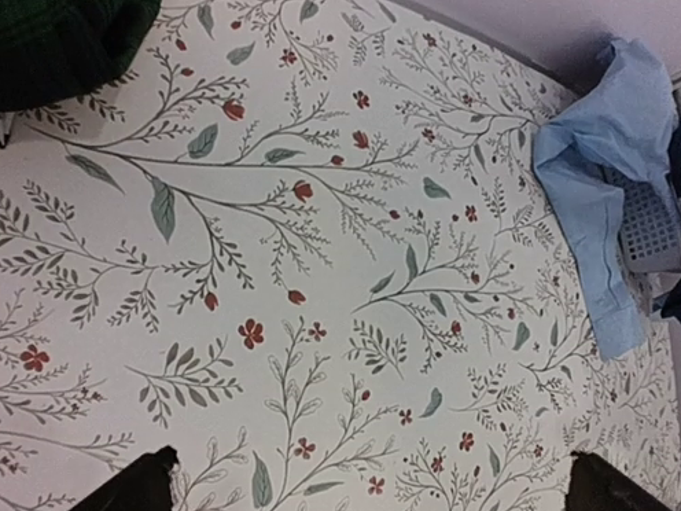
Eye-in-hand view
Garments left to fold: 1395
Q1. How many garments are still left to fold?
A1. 1395 garments

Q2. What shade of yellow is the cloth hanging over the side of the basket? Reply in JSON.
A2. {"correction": "The cloth hanging over the side of the basket is not yellow.", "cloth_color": "light blue"}

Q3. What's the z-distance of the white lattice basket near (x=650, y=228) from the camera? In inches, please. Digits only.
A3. 20.8

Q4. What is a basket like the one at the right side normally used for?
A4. It is normally used for holding and carrying things such as laundry.

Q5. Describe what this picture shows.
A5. A surface with a pattern of branches, leaves and small red flowers has a dark green item at the top left and a basket with fabric draped over it at the right, with dark gripper tips at the bottom edge.

